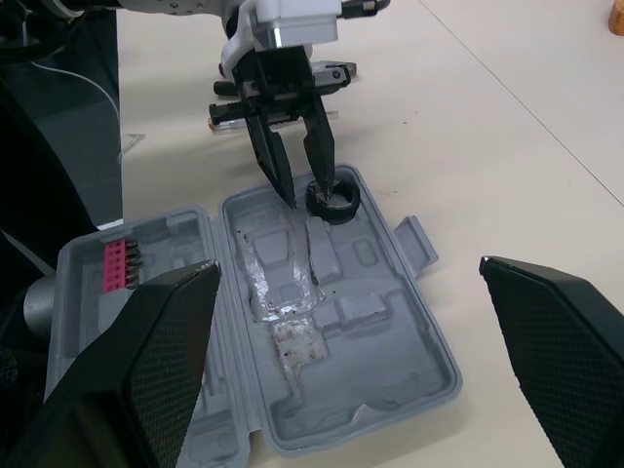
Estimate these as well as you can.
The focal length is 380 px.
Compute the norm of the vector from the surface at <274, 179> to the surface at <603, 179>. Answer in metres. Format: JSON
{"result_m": 0.315}
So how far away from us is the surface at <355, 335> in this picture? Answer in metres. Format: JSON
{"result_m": 0.281}
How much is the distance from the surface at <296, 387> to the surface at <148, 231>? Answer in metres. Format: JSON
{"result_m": 0.182}
